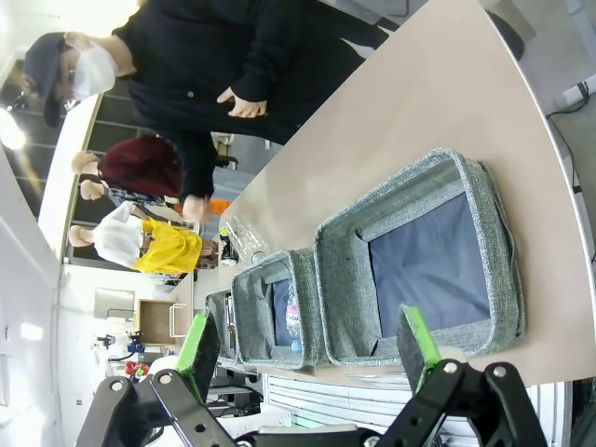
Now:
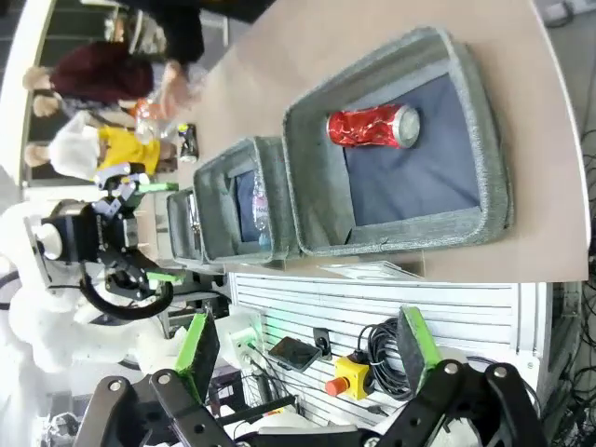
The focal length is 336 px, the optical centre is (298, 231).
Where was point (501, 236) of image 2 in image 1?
[513, 344]
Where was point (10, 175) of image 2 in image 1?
[52, 249]
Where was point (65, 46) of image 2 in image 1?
[113, 132]
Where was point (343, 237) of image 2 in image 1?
[369, 348]
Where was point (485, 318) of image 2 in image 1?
hidden
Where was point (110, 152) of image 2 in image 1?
[153, 244]
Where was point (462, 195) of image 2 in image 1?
[478, 308]
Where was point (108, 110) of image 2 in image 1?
[153, 203]
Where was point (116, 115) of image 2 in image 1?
[161, 209]
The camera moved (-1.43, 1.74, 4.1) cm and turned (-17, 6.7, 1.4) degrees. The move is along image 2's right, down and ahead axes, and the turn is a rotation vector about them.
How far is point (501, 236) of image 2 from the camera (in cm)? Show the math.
Same point in image 1: (513, 344)
Lens distortion: too large to triangulate
Depth: about 32.8 cm
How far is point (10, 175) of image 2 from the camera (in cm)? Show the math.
Same point in image 1: (52, 249)
Lens distortion: too large to triangulate
Depth: about 386.4 cm
